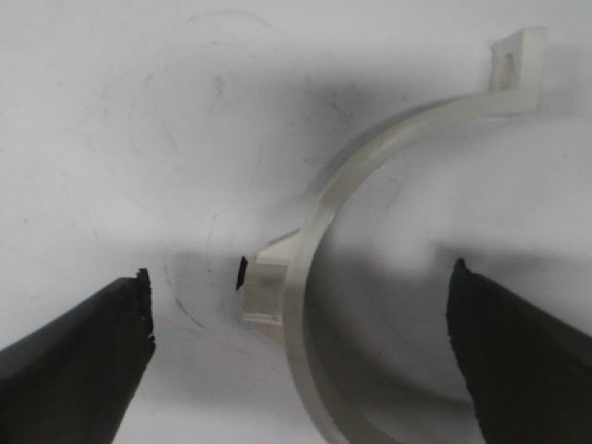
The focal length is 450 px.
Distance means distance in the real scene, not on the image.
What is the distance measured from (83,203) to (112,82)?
4.0 cm

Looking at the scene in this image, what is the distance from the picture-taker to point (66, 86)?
0.145 m

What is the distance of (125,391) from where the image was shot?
98 millimetres

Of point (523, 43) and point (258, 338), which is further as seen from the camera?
point (258, 338)

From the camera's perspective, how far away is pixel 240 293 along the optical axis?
0.148 metres

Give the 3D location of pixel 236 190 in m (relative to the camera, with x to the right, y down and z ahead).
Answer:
(-0.019, -0.004, 0.145)

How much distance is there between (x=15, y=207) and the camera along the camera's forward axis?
5.93 inches

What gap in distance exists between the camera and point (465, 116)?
12.3 cm

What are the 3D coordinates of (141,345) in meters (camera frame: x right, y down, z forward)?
(-0.037, 0.034, 0.108)

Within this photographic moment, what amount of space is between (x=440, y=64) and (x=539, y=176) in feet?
0.147

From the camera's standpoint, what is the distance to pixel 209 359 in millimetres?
151

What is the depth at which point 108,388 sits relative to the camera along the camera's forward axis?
0.091 metres

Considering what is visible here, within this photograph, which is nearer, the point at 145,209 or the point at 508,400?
the point at 508,400

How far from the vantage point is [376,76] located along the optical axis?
13.7 cm

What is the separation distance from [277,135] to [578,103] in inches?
3.50

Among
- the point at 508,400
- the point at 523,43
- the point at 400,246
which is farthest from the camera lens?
the point at 400,246

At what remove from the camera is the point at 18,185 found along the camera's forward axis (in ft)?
0.492

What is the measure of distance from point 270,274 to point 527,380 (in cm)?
7.2

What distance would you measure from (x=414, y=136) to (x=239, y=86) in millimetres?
56

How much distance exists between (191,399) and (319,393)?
51 millimetres

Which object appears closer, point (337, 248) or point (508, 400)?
point (508, 400)

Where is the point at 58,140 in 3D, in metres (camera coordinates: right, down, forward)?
(-0.077, -0.020, 0.147)

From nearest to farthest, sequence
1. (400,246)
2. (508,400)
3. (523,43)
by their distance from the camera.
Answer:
(508,400)
(523,43)
(400,246)
